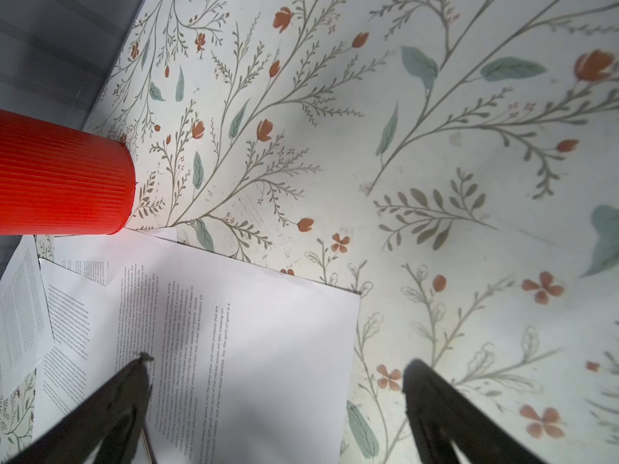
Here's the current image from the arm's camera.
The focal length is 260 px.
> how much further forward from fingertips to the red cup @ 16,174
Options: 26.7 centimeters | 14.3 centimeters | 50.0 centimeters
14.3 centimeters
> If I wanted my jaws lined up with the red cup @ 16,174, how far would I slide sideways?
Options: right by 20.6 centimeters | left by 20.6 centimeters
left by 20.6 centimeters
